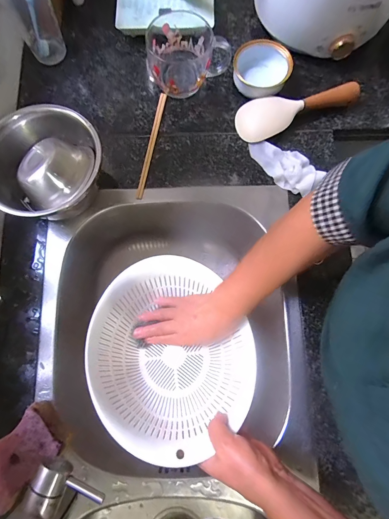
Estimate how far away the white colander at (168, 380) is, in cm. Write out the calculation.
Edge pixels: (169, 255), (169, 468)
Physical span across the line of sight ≈ 33.3 cm
Span in the image = 468 − 255 = 213 px
Focal length ≈ 280 px
Depth = focal length × physical span ÷ span in the image = 280 × 33.3 ÷ 213 = 43.8 cm
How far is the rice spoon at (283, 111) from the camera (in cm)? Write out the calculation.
Edge pixels: (236, 133), (357, 81)
Physical span across the line of sight ≈ 22.7 cm
Span in the image = √((357 − 236)² + (133 − 81)²) = 132 px
Depth = focal length × physical span ÷ span in the image = 280 × 22.7 ÷ 132 = 48.2 cm
